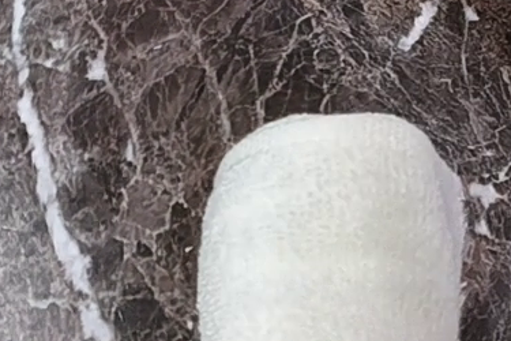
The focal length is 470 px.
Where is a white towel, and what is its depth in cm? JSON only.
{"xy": [329, 263], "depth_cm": 7.5}
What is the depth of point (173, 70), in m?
0.13
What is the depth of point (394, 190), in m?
0.08
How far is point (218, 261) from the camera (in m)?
0.08
